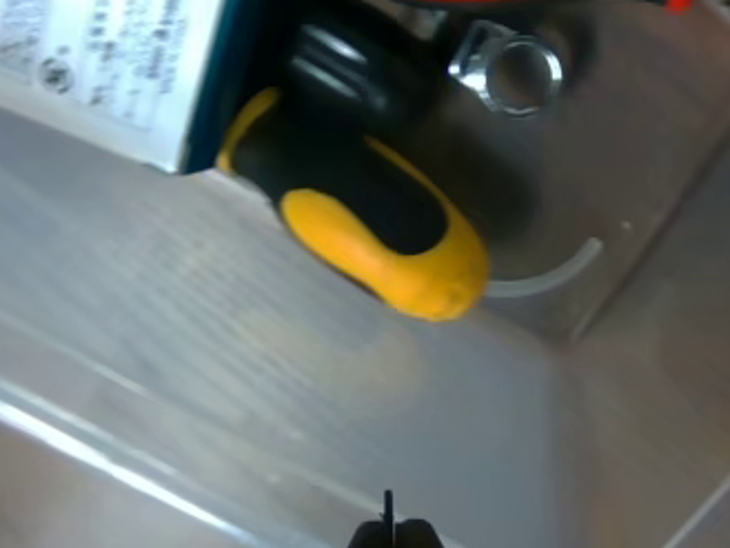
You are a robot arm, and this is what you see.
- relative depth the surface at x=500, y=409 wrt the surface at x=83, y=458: -33 mm
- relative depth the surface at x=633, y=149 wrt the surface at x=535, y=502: -34 mm
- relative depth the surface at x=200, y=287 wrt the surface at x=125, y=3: 69 mm
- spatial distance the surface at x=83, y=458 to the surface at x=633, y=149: 191 mm
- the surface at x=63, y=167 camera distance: 205 mm
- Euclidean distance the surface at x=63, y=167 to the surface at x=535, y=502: 167 mm
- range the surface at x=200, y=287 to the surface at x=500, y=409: 92 mm
